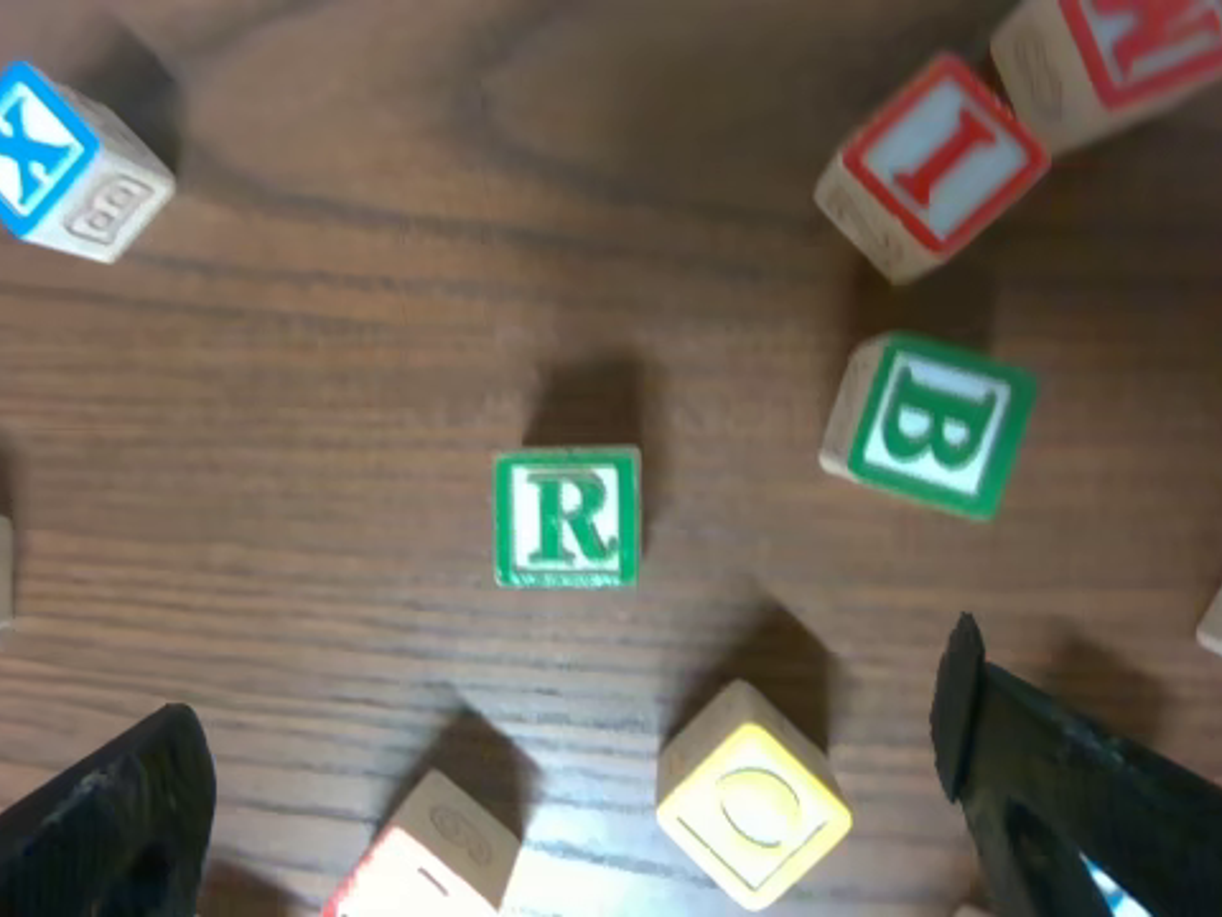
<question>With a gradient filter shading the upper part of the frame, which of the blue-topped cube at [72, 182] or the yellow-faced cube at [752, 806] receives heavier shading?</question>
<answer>the blue-topped cube</answer>
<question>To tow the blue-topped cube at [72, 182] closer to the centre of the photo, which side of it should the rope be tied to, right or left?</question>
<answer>right</answer>
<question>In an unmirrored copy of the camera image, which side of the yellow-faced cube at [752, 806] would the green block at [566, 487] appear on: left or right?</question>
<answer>left</answer>
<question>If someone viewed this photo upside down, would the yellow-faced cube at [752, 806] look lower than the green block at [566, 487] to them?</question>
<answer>no</answer>
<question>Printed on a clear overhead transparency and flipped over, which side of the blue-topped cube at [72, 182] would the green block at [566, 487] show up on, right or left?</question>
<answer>left</answer>
